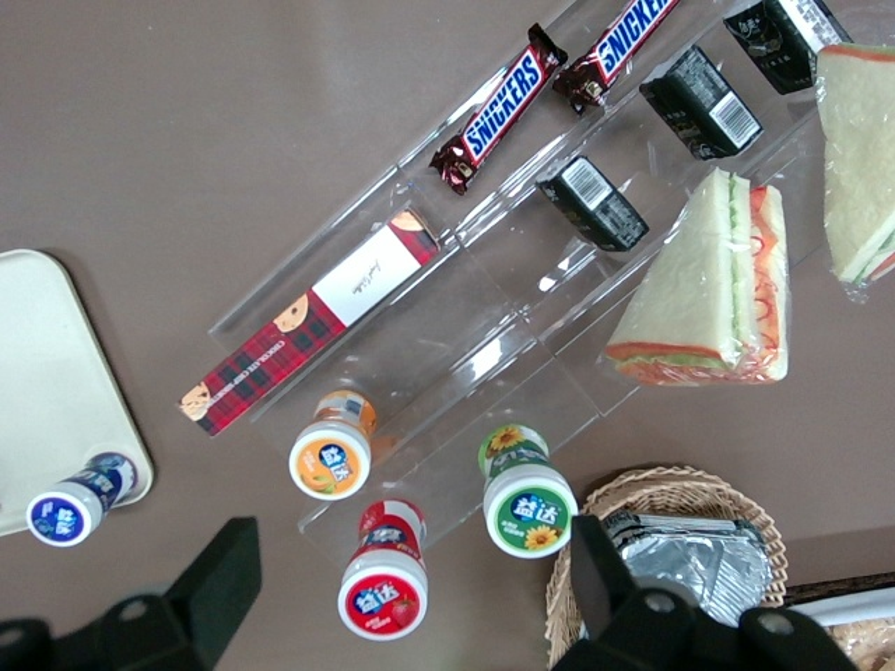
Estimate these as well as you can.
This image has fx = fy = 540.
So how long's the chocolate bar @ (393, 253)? Estimated 0.233 m.
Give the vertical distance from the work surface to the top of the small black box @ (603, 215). It reaches 0.143 m.
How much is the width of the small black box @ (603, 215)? Probably around 0.038 m.
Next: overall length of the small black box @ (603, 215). Around 0.074 m long.
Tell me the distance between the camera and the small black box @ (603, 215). The depth is 0.361 m.
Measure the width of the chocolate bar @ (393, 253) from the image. Best guess: 0.042 m.
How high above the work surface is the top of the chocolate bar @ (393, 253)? It reaches 0.112 m.
